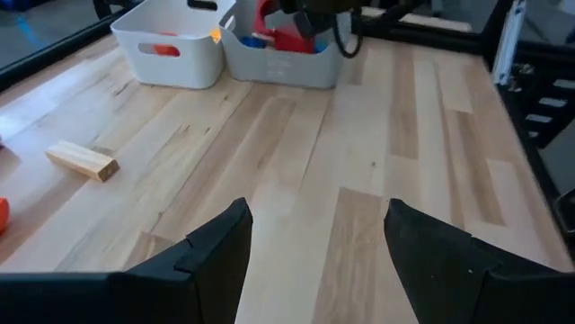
quick check: the point at (140, 195) or the point at (243, 148) closer to cam? Tell me briefly. The point at (140, 195) is nearer.
Please verify whether the lens is less than 53 cm from the point at (445, 198). yes
How far back from the lens is the point at (392, 57)? Tell me briefly. The point at (392, 57) sits about 56.9 cm away.
